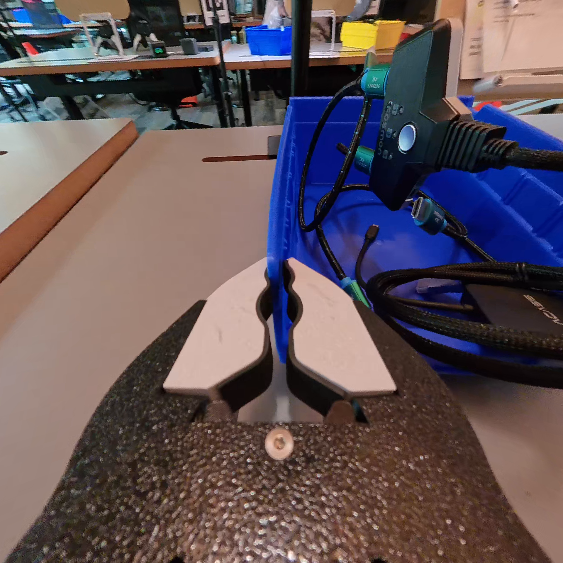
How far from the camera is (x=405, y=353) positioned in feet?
0.240

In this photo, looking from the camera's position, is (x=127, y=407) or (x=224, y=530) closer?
(x=224, y=530)

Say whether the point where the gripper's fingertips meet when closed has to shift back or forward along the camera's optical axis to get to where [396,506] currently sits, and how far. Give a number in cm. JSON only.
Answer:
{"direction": "back", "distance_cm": 10.2}

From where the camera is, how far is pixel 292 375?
0.074m

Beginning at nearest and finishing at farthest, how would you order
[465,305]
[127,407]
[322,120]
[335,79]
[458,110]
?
[127,407]
[458,110]
[465,305]
[322,120]
[335,79]

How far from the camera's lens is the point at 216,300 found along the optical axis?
9.4 cm

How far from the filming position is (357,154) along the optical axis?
0.666 ft

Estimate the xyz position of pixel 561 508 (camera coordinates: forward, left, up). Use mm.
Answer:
(124, -147, -119)

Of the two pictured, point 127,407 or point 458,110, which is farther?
point 458,110

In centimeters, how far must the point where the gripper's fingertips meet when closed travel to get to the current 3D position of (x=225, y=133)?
49.1

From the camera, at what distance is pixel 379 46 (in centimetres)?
133.5

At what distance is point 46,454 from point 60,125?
626 millimetres

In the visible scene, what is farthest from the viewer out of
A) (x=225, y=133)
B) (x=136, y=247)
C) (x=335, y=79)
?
(x=335, y=79)

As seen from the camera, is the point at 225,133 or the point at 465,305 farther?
the point at 225,133

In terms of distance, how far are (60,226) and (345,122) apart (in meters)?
0.379

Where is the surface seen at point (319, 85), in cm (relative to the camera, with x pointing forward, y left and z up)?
(139.0, -22.5, 115.4)

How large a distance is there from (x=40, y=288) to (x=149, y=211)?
0.474 feet

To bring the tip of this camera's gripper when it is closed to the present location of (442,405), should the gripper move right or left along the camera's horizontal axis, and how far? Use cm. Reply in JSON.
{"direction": "right", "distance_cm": 4.1}

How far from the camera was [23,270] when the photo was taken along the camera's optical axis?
0.248 m

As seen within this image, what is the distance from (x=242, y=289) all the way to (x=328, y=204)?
138 mm

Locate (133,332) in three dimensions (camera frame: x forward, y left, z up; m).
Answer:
(0.198, 0.124, -0.043)

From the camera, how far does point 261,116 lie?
9.055ft

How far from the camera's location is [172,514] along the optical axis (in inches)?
1.57

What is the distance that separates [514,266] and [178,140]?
0.568m

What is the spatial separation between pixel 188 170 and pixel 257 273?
36.7 centimetres

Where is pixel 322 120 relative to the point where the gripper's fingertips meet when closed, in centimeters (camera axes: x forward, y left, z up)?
(9.6, -4.2, 15.2)

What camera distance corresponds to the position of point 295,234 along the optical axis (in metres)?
0.227
